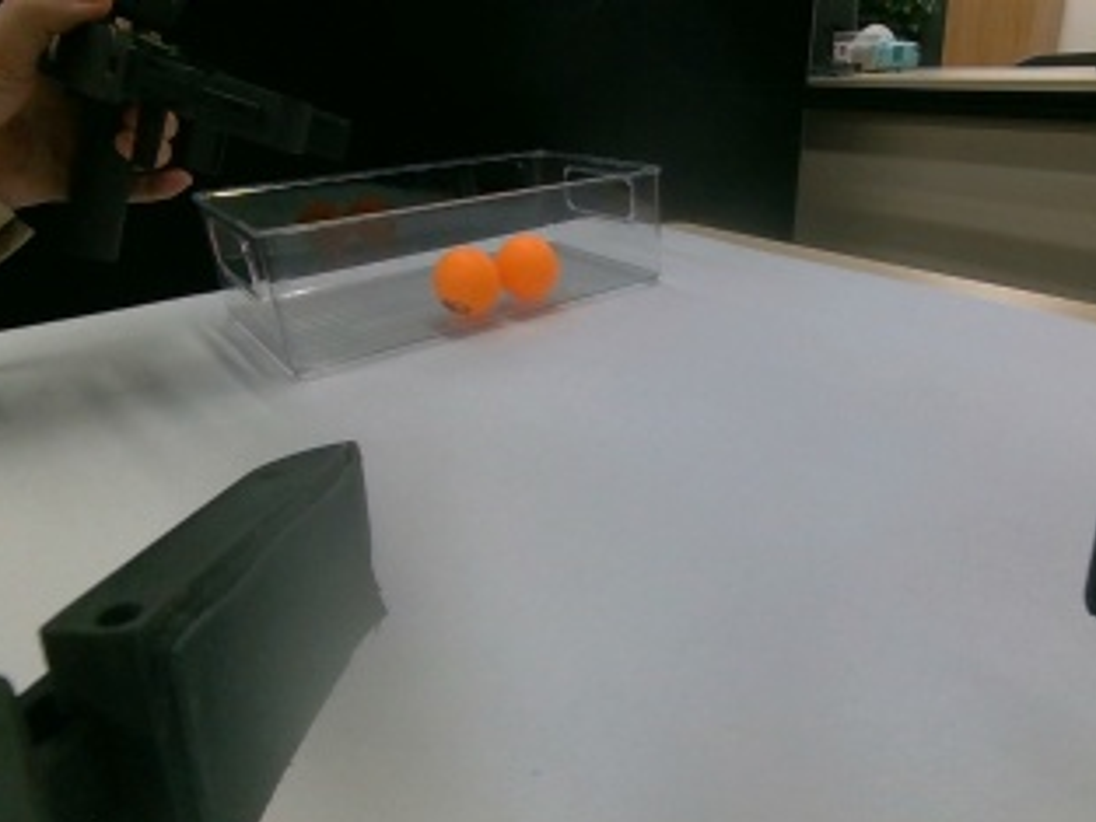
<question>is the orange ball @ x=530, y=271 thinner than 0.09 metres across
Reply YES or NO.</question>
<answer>YES</answer>
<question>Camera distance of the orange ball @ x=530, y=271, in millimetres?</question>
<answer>Approx. 453 millimetres</answer>
